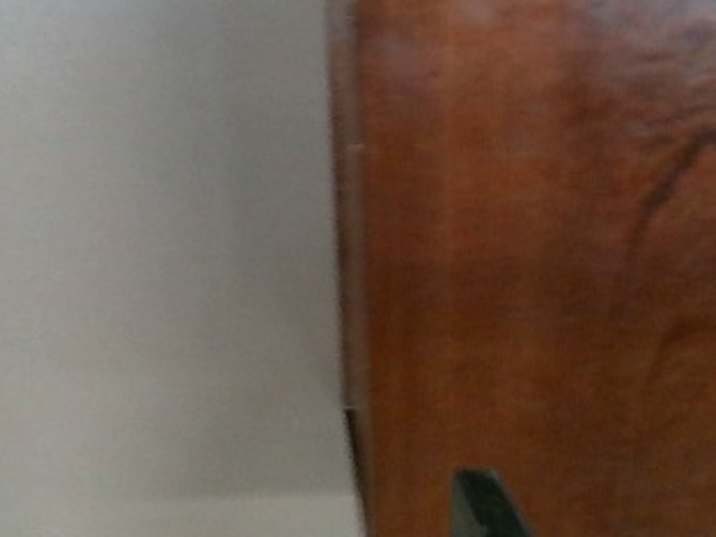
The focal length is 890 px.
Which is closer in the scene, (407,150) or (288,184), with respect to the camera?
(407,150)

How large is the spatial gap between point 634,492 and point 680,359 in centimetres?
7.0

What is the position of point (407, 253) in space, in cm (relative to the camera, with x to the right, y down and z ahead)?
(2.2, -0.8, 41.6)

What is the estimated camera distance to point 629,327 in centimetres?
43.5

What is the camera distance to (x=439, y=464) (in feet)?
1.47

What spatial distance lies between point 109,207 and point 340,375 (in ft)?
0.68

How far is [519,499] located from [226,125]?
0.30m

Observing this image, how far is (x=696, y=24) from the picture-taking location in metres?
0.40

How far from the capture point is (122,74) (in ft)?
1.92

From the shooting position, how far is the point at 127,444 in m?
0.66

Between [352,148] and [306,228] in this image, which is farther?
[306,228]

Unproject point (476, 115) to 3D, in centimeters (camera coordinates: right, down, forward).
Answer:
(5.2, -6.8, 40.0)

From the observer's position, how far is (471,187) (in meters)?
0.41

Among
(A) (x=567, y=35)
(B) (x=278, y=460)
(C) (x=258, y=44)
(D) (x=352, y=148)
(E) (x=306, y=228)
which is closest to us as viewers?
(A) (x=567, y=35)

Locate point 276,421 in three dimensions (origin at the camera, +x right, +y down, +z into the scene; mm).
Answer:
(-61, 111, 667)

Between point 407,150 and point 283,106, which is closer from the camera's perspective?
point 407,150

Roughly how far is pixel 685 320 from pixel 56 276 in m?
0.41

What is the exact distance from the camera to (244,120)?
60.1cm

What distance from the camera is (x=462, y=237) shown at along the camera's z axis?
1.364 feet

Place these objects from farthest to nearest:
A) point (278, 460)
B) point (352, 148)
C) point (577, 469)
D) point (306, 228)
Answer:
point (278, 460), point (306, 228), point (577, 469), point (352, 148)

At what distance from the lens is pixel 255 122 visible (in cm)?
60.2

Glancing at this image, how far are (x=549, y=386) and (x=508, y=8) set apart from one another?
0.18 meters

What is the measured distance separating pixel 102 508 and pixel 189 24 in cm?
36.9
